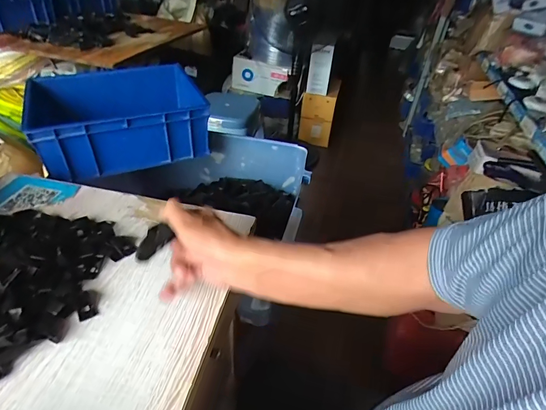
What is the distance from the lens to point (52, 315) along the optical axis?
39.6 cm

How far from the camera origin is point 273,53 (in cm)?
179.9

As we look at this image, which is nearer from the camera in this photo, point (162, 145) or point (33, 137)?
point (33, 137)

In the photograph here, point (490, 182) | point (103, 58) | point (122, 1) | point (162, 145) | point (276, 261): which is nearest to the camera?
point (276, 261)

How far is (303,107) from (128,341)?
1.959m

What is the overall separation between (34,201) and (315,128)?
1.806 metres

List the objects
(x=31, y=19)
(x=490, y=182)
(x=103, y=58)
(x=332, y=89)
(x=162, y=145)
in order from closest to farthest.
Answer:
1. (x=162, y=145)
2. (x=490, y=182)
3. (x=103, y=58)
4. (x=31, y=19)
5. (x=332, y=89)

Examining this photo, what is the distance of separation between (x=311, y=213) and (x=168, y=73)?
49.71 inches

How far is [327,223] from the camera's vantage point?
1.987 meters

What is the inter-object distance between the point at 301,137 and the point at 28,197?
78.90 inches

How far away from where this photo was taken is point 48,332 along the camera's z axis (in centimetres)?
38.4

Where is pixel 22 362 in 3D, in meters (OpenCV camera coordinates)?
(-0.264, 0.166, 0.365)

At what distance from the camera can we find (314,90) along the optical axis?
2.057 metres

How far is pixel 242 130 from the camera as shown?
1.518 metres

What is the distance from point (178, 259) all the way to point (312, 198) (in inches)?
62.20

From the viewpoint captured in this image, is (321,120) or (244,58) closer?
(244,58)

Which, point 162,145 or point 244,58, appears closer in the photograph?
point 162,145

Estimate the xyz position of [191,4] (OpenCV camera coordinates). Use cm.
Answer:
(-44.7, -110.2, 190.6)

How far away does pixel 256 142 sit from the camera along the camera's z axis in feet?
2.866

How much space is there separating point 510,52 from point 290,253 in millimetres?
1071

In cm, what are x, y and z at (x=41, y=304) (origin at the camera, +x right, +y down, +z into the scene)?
(-26.6, 11.5, 39.8)

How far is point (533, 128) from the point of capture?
70.7 centimetres

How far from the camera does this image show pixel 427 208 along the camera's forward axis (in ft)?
4.842
